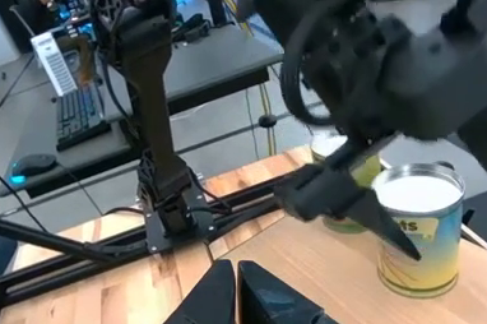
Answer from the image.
To center on the can at pixel (420, 189), the arm must translate right.
In the gripper's forward direction, the gap from the tips to the can at pixel (420, 189) measures 21.6 centimetres.
